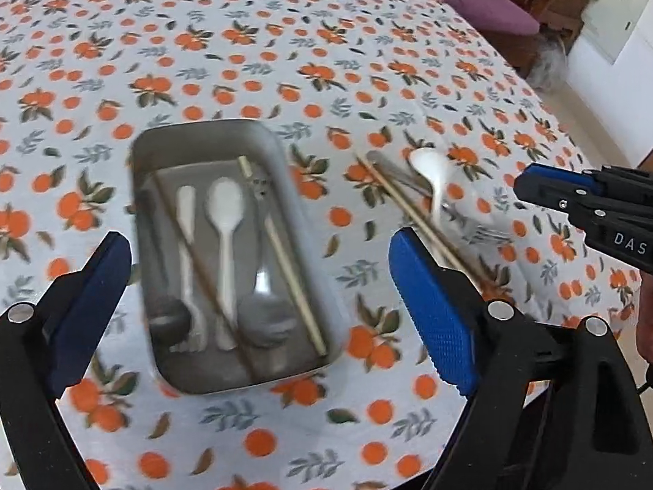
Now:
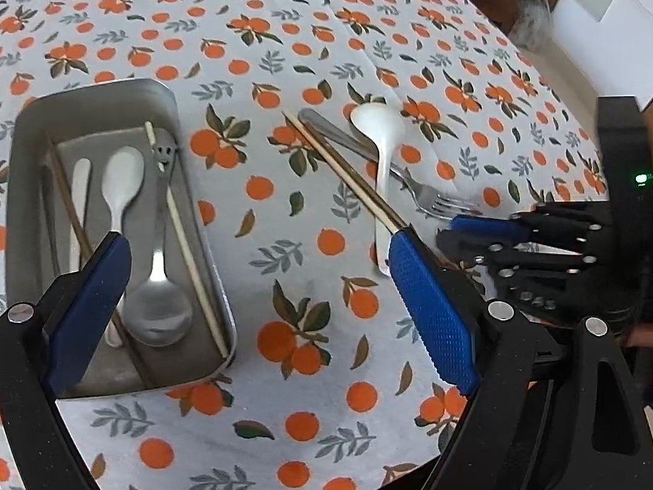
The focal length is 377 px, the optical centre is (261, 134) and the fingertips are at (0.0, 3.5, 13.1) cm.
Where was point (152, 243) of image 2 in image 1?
[256, 261]
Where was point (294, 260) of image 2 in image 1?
[371, 276]
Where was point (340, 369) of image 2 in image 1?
[409, 363]
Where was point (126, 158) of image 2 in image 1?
[230, 188]
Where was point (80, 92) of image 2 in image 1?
[186, 127]
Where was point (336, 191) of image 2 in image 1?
[400, 221]
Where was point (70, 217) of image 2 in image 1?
[180, 238]
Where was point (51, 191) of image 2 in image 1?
[154, 213]
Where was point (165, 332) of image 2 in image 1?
[275, 335]
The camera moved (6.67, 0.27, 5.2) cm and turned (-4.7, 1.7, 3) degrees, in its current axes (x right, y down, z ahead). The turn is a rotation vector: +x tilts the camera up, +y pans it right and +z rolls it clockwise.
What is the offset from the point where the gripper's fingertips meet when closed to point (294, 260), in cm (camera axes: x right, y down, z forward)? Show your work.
Match in image 1: (371, 276)
Lens distortion: too large to triangulate
Depth by eye ≈ 25.3 cm
Right of the camera ≈ 2.3 cm
Down from the camera ≈ 8.8 cm
Offset = (right, down, depth) - fingertips = (2.3, 8.8, 25.3) - (0.0, 3.5, 13.1) = (2.3, 5.3, 12.2) cm
Between the fingers? no
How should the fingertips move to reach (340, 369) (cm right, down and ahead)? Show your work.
Match in image 1: (409, 363)
Lens distortion: too large to triangulate
Depth by eye ≈ 20.6 cm
Right of the camera ≈ 5.1 cm
Down from the camera ≈ 15.2 cm
Offset = (right, down, depth) - fingertips = (5.1, 15.2, 20.6) - (0.0, 3.5, 13.1) = (5.1, 11.7, 7.5) cm
Between the fingers? no
